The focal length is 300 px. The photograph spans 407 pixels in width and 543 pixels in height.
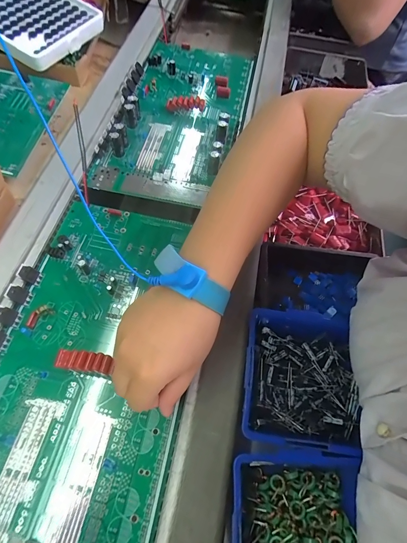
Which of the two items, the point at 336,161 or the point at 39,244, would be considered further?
the point at 39,244

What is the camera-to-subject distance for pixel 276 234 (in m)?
0.409

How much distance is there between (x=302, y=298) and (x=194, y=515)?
0.245 metres

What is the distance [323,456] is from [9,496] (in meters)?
0.255

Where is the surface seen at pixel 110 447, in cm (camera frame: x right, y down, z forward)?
(-7.9, 15.0, 25.9)

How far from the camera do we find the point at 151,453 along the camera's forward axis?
10.17 inches

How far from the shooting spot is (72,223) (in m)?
0.362

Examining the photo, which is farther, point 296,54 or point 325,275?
point 296,54

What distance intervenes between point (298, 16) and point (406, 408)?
780 mm

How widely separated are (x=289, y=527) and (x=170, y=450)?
124mm

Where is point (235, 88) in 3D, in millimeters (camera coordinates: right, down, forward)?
(54, -306, 506)

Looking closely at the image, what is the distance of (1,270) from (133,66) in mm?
375

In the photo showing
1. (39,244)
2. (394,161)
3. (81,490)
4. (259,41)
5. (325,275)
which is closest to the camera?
(394,161)

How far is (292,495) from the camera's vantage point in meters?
0.281

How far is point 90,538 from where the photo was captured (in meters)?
0.230

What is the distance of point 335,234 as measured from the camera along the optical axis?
0.413 meters

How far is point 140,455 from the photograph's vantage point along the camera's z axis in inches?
10.14

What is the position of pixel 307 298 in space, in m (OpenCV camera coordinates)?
(0.128, 0.033, 0.371)

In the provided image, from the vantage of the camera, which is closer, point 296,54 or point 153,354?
point 153,354

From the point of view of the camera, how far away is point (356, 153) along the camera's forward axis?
0.225 meters

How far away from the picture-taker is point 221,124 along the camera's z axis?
0.422 m

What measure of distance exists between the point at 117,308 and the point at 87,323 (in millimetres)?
32

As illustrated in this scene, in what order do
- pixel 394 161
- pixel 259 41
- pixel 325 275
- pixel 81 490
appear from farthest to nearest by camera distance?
pixel 259 41, pixel 325 275, pixel 81 490, pixel 394 161
